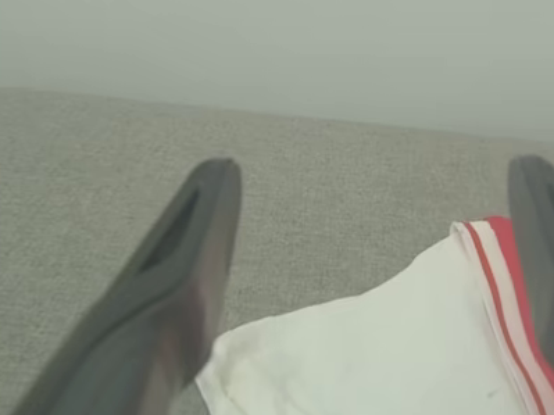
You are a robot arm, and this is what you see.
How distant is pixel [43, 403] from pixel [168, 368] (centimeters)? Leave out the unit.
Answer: 1.4
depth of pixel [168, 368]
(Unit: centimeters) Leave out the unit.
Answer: 8.1
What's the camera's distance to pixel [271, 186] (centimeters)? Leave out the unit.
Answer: 37.6
